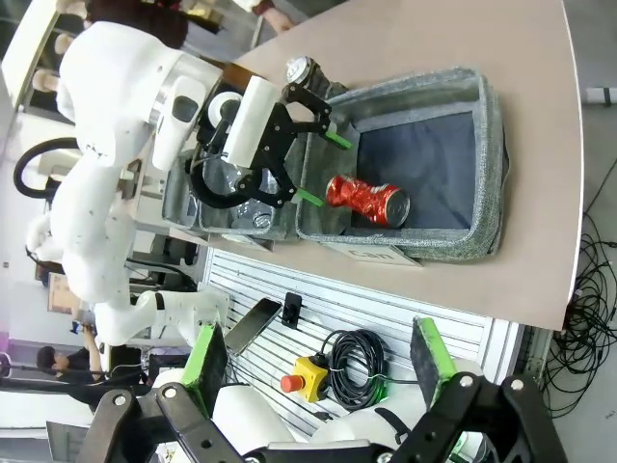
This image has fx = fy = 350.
Query: Judging by the image, how wide do you think the red can at (368, 199) is (m)? Number only.
Result: 0.046
Query: Tell me the distance from the viewpoint to the yellow stop button at (307, 374). Measure in m. Number only.
Result: 0.701
Query: Give the true size of the red can at (368, 199) along its longest axis. Measure in m. Number only.
Result: 0.121
